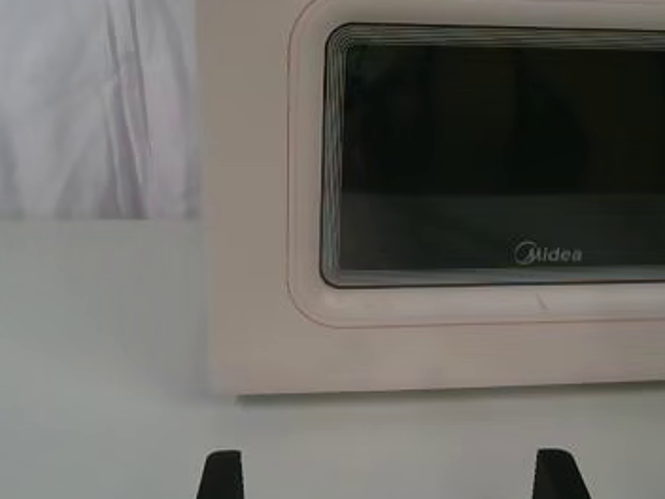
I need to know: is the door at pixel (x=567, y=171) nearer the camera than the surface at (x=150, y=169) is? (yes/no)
Yes
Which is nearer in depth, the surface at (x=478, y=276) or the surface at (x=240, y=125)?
The surface at (x=240, y=125)
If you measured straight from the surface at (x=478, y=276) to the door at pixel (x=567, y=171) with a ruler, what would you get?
Roughly 67 mm
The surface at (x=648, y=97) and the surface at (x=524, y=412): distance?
Roughly 173 mm
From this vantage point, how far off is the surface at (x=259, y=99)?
Roughly 315 mm
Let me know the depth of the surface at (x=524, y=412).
Roughly 397 mm
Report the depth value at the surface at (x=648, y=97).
Roughly 340 mm
